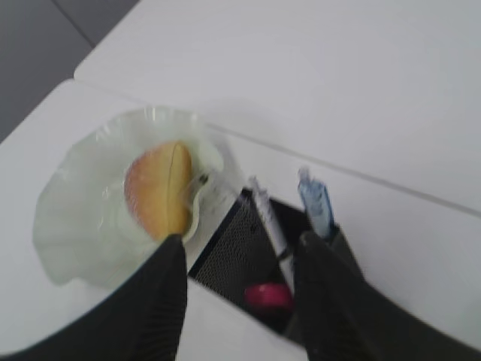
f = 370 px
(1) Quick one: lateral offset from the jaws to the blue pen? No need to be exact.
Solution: right 4 cm
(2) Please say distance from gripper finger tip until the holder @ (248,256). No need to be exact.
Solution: 16 cm
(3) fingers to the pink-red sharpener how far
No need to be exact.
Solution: 16 cm
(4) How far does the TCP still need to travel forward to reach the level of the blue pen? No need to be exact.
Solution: 6 cm
